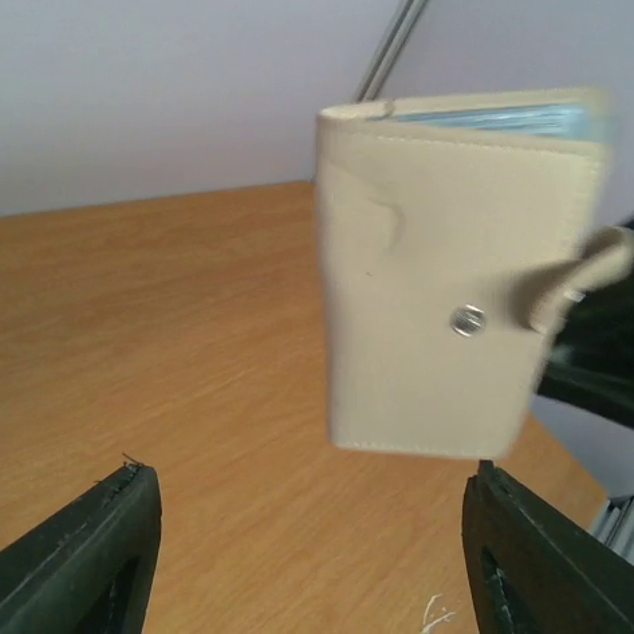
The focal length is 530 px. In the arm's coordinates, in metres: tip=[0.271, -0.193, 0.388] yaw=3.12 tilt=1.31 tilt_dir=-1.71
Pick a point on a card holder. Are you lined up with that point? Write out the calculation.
Card holder: pixel (456, 199)
Where the gripper would land if lowered straight down: below the image
Error right in the image ≈ 0.027 m
Error up in the image ≈ 0.077 m
Image right, in the arm's axes = (cos(yaw), sin(yaw)) = (cos(3.12), sin(3.12)) = (-1.000, 0.022)
Image up, in the arm's axes = (-sin(yaw), cos(yaw)) = (-0.022, -1.000)
Move = error right × image right + error up × image up = 0.027 × (-1.000, 0.022) + 0.077 × (-0.022, -1.000) = (-0.029, -0.076) m
Target = tip + move = (0.271, -0.193) + (-0.029, -0.076) = (0.242, -0.269) m
Distance to move = √((-0.029)² + (-0.076)²) = 0.081 m
Lined up (within 0.02 m)? 0.081 ≥ 0.02, so no
